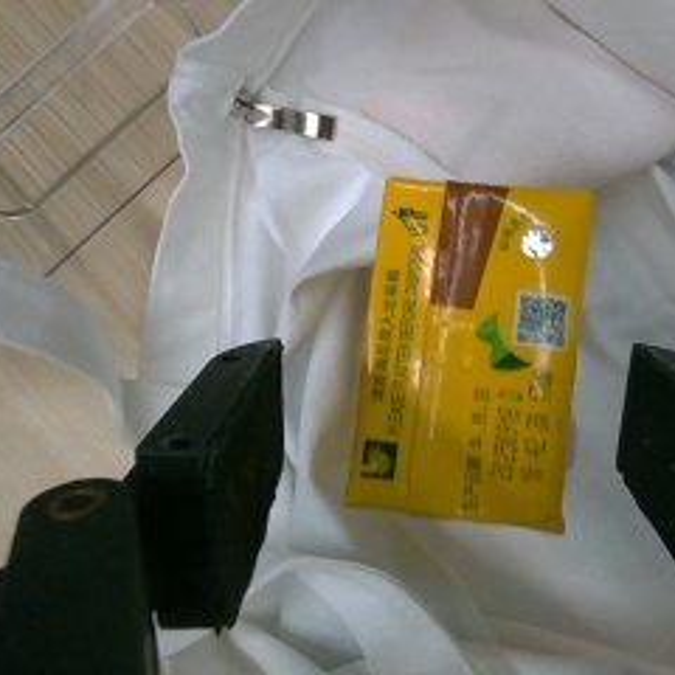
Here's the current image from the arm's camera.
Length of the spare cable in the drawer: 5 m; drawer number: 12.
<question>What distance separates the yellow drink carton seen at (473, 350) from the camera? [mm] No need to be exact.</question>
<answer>111</answer>
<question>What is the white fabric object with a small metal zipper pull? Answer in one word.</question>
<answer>Bag</answer>
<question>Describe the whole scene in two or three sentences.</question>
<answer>A yellow carton with a QR code and printed text lies on a white fabric bag with a metal zipper pull. Black gripper fingers come in from the left and right sides. A pale wood-grain surface and some metal wire bars are visible at the upper left.</answer>
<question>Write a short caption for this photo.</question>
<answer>Gripper over a yellow carton on a white bag</answer>
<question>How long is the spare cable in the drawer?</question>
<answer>5 m</answer>
